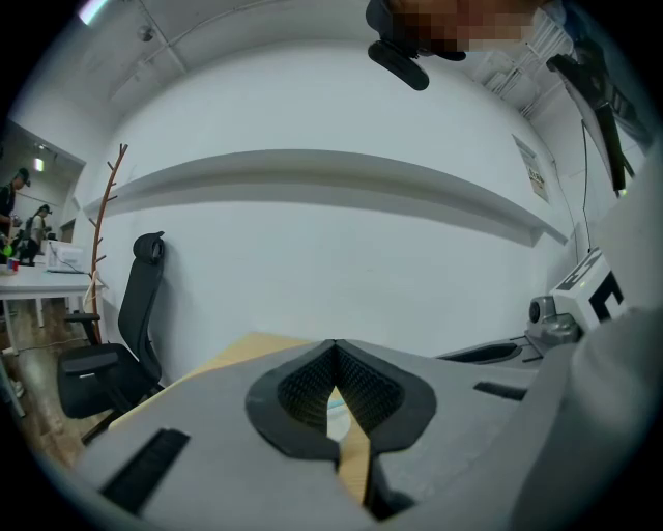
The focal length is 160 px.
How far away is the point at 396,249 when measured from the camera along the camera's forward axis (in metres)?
0.68

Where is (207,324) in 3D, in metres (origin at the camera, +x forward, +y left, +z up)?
(0.650, 0.644, -0.313)

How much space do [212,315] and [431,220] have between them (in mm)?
1202

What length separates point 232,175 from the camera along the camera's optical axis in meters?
0.69

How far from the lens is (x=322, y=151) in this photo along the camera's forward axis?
0.54m

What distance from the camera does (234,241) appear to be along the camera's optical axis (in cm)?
67.3

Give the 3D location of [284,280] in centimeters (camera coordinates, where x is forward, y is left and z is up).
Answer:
(66.7, 21.2, -7.5)

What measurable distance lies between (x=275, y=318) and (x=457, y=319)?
0.92 m

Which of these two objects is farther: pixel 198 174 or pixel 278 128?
pixel 198 174

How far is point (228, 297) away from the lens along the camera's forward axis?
65.8 centimetres

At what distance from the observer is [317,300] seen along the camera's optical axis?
66.4cm

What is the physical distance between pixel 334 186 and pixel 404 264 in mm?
495

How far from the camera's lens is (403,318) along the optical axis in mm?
667

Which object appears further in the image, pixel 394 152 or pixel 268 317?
pixel 268 317

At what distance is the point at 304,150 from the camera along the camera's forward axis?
1.771ft

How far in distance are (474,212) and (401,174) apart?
1.783 feet

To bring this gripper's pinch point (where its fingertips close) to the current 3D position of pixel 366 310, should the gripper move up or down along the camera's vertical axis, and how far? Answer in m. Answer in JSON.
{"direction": "down", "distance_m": 0.155}

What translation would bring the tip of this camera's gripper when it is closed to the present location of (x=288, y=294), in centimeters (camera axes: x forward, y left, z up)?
(55.4, 20.1, -8.1)

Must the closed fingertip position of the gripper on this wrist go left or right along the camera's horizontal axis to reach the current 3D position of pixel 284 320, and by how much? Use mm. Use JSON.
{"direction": "left", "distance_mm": 223}

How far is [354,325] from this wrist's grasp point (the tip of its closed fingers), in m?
0.60

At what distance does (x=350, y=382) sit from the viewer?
82mm

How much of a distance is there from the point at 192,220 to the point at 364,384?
1040 millimetres

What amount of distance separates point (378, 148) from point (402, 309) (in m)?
0.70

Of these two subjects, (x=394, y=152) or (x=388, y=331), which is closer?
(x=394, y=152)

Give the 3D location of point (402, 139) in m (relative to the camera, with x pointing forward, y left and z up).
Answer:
(0.545, -0.305, 0.543)
